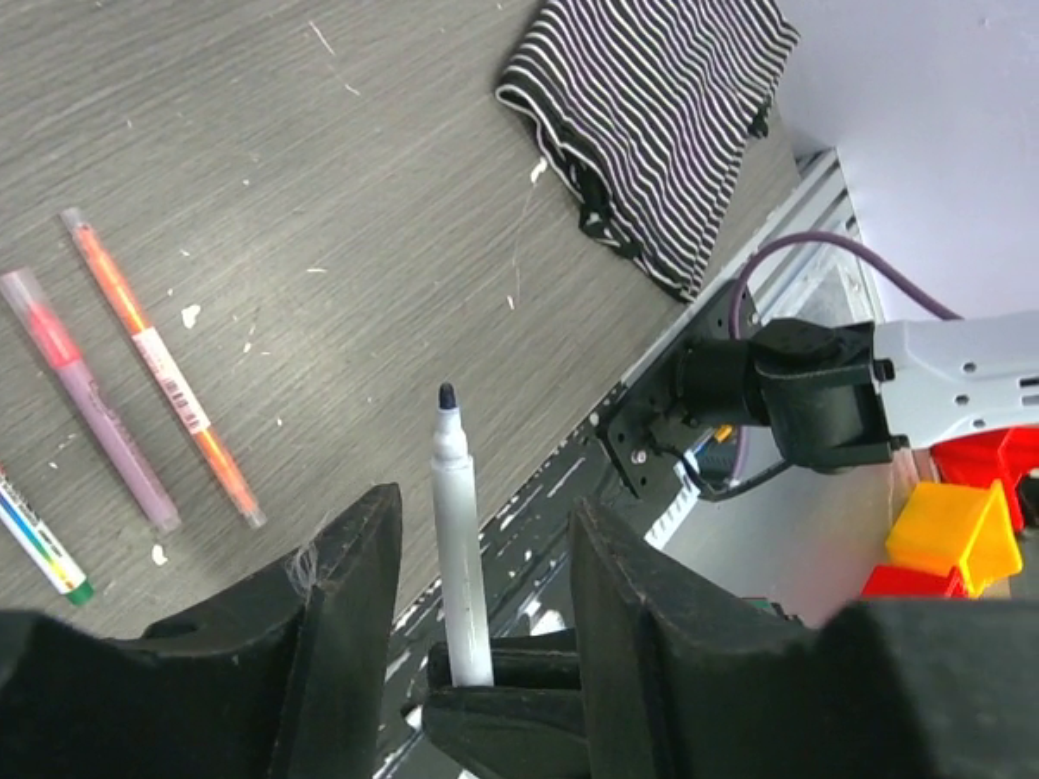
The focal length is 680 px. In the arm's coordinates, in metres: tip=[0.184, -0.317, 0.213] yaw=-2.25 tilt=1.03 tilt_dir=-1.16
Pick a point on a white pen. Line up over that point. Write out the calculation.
White pen: at (454, 467)
Spot straight below the gripper: (216, 445)
Offset right in the picture ≈ -0.011 m (as if seen from straight overhead; perspective puts the point's pixel right of the landing spot)
Offset up in the picture ≈ 0.008 m (as if seen from straight overhead; perspective puts the point's pixel below the landing spot)
Picture right, in the arm's axes = (cos(yaw), sin(yaw)) = (cos(-2.25), sin(-2.25)) = (-0.628, -0.778)
Picture up, in the arm's axes = (-sin(yaw), cos(yaw)) = (0.778, -0.628)
Move = offset right × picture right + offset up × picture up = -0.011 × (-0.628, -0.778) + 0.008 × (0.778, -0.628) = (0.013, 0.004) m
Goal = tip + move = (0.184, -0.317) + (0.013, 0.004) = (0.197, -0.313) m
Distance to move = √(0.013² + 0.004²) = 0.014 m
Lined up before the move (within 0.02 m)? 0.014 < 0.02, so yes
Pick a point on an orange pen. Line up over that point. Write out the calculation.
Orange pen: at (113, 284)
Spot straight below the gripper: (216, 445)
Offset right in the picture ≈ -0.043 m
Offset up in the picture ≈ 0.067 m
Picture right, in the arm's axes = (cos(yaw), sin(yaw)) = (cos(-2.25), sin(-2.25)) = (-0.628, -0.778)
Picture up, in the arm's axes = (-sin(yaw), cos(yaw)) = (0.778, -0.628)
Move = offset right × picture right + offset up × picture up = -0.043 × (-0.628, -0.778) + 0.067 × (0.778, -0.628) = (0.079, -0.009) m
Goal = tip + move = (0.184, -0.317) + (0.079, -0.009) = (0.263, -0.326) m
Distance to move = √(0.079² + (-0.009)²) = 0.080 m
Lined up before the move (within 0.02 m)? 0.080 ≥ 0.02, so no
